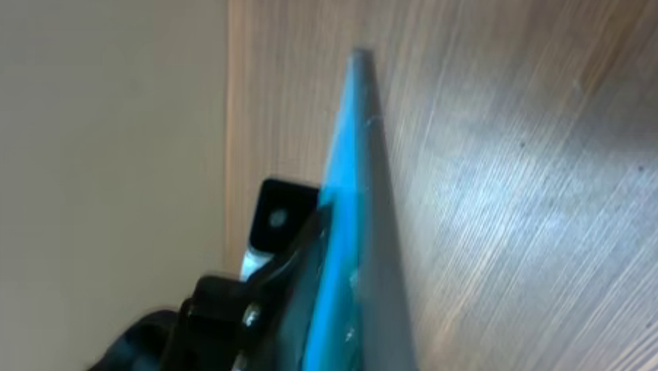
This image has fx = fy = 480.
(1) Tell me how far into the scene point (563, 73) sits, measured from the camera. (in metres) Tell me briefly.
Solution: The distance from the camera to point (563, 73) is 0.323 metres.
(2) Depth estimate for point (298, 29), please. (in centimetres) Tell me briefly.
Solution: The depth of point (298, 29) is 48.5 centimetres.
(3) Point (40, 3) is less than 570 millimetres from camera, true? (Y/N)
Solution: Y.
